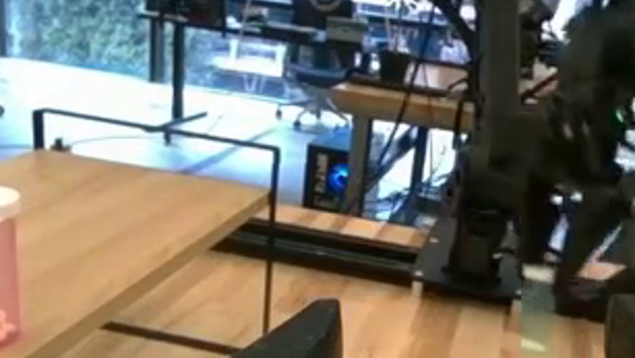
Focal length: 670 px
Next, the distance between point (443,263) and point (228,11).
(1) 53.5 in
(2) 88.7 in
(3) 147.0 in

3

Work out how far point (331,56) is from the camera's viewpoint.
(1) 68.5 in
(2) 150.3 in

2

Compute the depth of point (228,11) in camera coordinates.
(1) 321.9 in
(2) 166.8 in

2

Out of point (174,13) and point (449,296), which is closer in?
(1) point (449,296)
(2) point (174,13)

1

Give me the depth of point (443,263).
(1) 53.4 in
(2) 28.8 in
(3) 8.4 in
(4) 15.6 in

2

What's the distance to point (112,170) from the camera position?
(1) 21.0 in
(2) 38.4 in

1

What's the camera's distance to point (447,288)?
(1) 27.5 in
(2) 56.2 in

1

